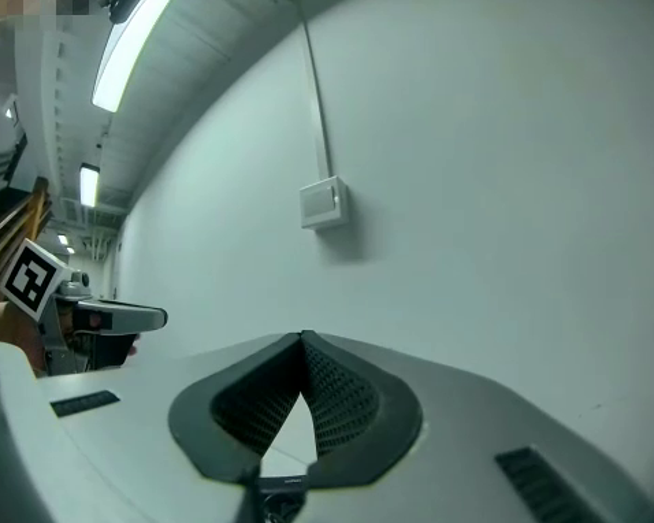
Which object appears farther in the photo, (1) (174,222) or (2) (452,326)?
(1) (174,222)

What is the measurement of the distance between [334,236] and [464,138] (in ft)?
0.96

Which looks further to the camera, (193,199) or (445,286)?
(193,199)

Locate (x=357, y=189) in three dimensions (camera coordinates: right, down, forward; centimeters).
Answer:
(6.1, -13.6, 37.9)

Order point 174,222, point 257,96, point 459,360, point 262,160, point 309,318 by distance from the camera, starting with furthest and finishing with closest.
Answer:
point 174,222
point 257,96
point 262,160
point 309,318
point 459,360

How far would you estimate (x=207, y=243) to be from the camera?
0.66 metres

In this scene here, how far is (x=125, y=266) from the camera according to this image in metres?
1.72

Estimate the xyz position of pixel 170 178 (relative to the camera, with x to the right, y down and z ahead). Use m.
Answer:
(-1.009, -0.515, 1.038)

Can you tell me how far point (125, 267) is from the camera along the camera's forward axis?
1706 millimetres

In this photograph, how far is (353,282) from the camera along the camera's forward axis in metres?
0.38

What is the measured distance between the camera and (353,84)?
389 millimetres

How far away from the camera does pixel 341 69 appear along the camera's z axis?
0.41m

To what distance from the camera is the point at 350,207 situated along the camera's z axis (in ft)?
1.26

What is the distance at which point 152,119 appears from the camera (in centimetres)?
114.4

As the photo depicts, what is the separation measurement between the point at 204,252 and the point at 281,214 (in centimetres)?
38.6

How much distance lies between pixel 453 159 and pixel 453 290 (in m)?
0.21

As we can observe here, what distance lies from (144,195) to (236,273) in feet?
6.30

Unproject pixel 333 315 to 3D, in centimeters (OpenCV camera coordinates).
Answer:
(1.2, 10.2, 39.0)

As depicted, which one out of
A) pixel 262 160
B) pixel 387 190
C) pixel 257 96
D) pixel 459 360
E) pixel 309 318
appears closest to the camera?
pixel 459 360

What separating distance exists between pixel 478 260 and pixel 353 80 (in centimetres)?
47.5

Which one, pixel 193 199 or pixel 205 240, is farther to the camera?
pixel 193 199

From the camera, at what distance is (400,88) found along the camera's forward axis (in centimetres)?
33.5

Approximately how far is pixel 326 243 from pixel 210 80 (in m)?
1.53
